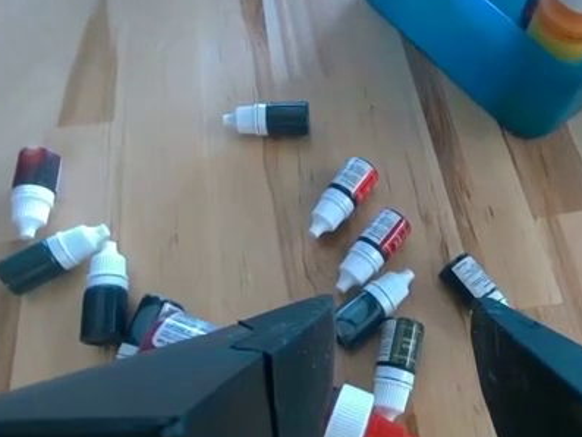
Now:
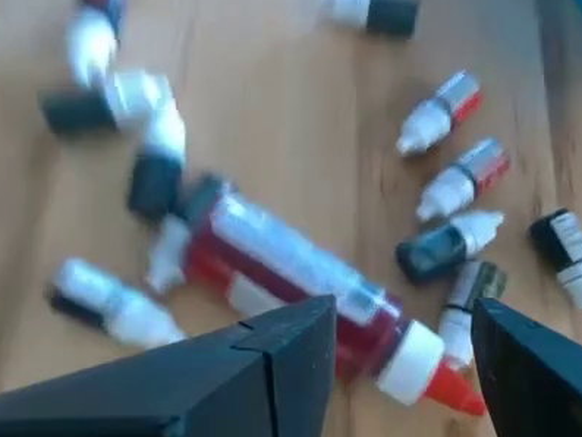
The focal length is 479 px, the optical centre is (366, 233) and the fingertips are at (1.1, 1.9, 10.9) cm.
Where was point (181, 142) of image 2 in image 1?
[121, 274]
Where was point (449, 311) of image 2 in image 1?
[378, 368]
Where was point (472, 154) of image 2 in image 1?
[374, 227]
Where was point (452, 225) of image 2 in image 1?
[367, 291]
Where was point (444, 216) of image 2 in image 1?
[360, 285]
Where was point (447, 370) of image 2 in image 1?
[384, 420]
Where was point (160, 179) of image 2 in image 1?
[108, 310]
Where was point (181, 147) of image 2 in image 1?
[122, 277]
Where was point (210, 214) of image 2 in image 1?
[151, 333]
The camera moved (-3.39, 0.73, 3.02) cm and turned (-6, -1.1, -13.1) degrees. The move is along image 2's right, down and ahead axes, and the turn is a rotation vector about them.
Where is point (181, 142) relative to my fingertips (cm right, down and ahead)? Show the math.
Match in image 1: (121, 274)
Lens distortion: small
Corrected for the turn = (121, 274) rotated by (6, 1.1, 13.1) degrees = (135, 169)
Parallax in x = 135 - 181 = -46 px
Pixels from centre = 135 - 366 = -231 px
Depth = (focal length * move right - pixels from centre * move ahead) / parallax = (479 * (-3.39) - (-231) * 3.02) / (-46) = (-1623.81 - (-697.62)) / (-46) = -926.19 / (-46) = 20.1 cm
Right of the camera = (x - centre x) * depth / focal length = (181 - 366) * 20.1 / 479 = -7.8 cm
Down from the camera = (y - centre y) * depth / focal length = (142 - 233) * 20.1 / 479 = -3.8 cm
Offset = (right, down, depth) - fingertips = (-7.8, -3.8, 20.1) - (1.1, 1.9, 10.9) = (-8.9, -5.7, 9.2) cm
Between the fingers? no
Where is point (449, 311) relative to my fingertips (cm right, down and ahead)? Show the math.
Match in image 1: (378, 368)
Lens distortion: small
Corrected for the turn = (378, 368) rotated by (6, 1.1, 13.1) degrees = (362, 316)
Parallax in x = 362 - 449 = -87 px
Pixels from centre = 362 - 366 = -4 px
Depth = (focal length * move right - pixels from centre * move ahead) / parallax = (479 * (-3.39) - (-4) * 3.02) / (-87) = (-1623.81 - (-12.08)) / (-87) = -1611.73 / (-87) = 18.5 cm
Right of the camera = (x - centre x) * depth / focal length = (449 - 366) * 18.5 / 479 = 3.2 cm
Down from the camera = (y - centre y) * depth / focal length = (311 - 233) * 18.5 / 479 = 3.0 cm
Offset = (right, down, depth) - fingertips = (3.2, 3.0, 18.5) - (1.1, 1.9, 10.9) = (2.1, 1.1, 7.6) cm
Between the fingers? no
